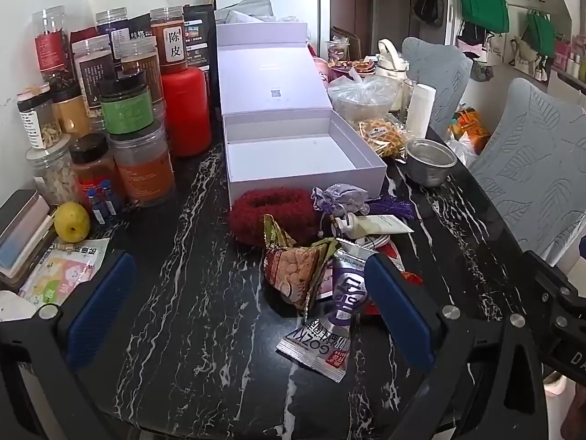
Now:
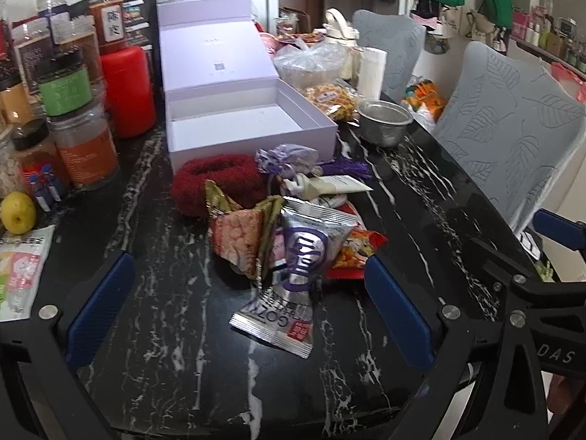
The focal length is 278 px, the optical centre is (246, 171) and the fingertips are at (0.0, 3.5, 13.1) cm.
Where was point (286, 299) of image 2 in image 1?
[330, 330]
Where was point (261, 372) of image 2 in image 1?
[298, 392]
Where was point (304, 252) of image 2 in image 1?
[351, 292]
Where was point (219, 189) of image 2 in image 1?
[277, 224]
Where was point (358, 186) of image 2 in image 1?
[401, 228]
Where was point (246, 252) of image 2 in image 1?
[298, 286]
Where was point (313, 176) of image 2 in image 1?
[361, 215]
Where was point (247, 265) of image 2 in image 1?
[298, 297]
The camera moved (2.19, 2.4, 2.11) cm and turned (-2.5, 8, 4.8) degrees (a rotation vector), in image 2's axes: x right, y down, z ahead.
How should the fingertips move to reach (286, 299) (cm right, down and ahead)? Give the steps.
In image 1: (330, 330)
Lens distortion: too large to triangulate
Depth by eye ~ 19.1 cm
Right of the camera ~ 3.0 cm
Down from the camera ~ 9.5 cm
From the fingertips = (right, down, depth) - fingertips = (3.0, 9.5, 19.1) - (0.0, 3.5, 13.1) = (3.0, 6.0, 6.0) cm
Is that point where the fingertips would close? no
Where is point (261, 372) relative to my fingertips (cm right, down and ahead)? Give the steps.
In image 1: (298, 392)
Lens distortion: too large to triangulate
Depth by eye ~ 16.7 cm
Right of the camera ~ 1.1 cm
Down from the camera ~ 14.9 cm
From the fingertips = (right, down, depth) - fingertips = (1.1, 14.9, 16.7) - (0.0, 3.5, 13.1) = (1.1, 11.4, 3.6) cm
Is that point where the fingertips would close? no
